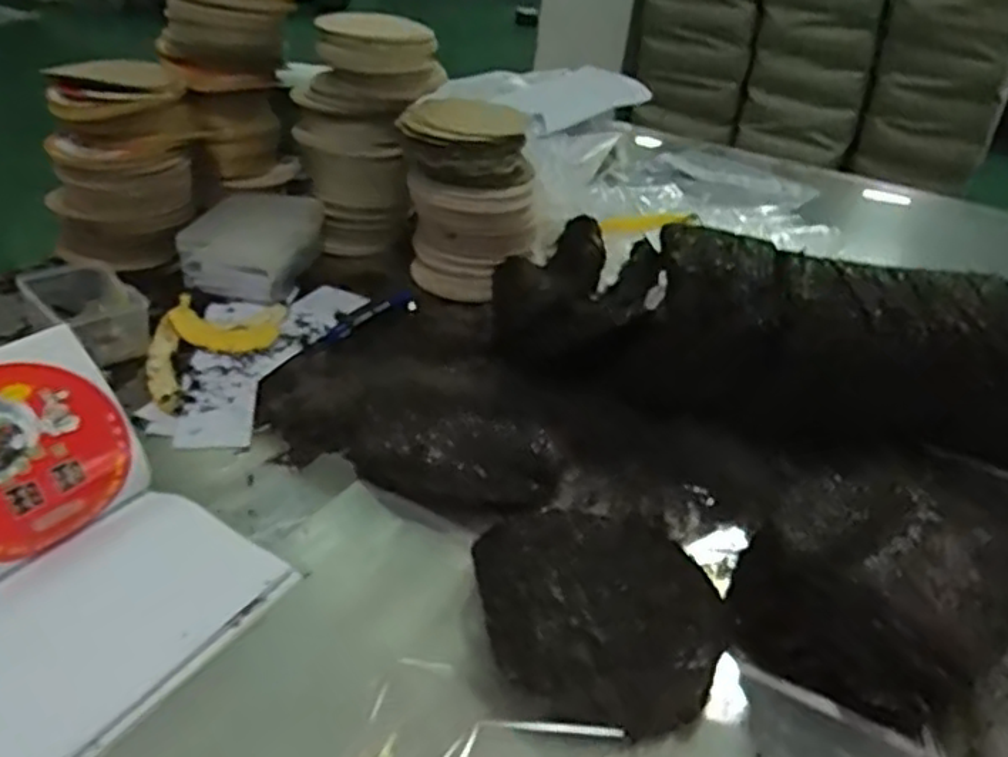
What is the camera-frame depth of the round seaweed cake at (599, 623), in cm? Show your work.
Edges: (485, 623), (727, 625)
Actual size parallel to the image plane ≈ 18.1 cm
Size in pixels = √((727 - 485)² + (625 - 623)²) = 242 px
Focal length ≈ 800 px
Depth = focal length · actual size / size in pixels = 800 · 18.1 / 242 = 59.8 cm
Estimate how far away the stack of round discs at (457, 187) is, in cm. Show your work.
Edges: (460, 98), (480, 303)
Actual size parallel to the image plane ≈ 26.8 cm
Size in pixels = √((480 - 460)² + (303 - 98)²) = 206 px
Depth = focal length · actual size / size in pixels = 800 · 26.8 / 206 = 104.1 cm
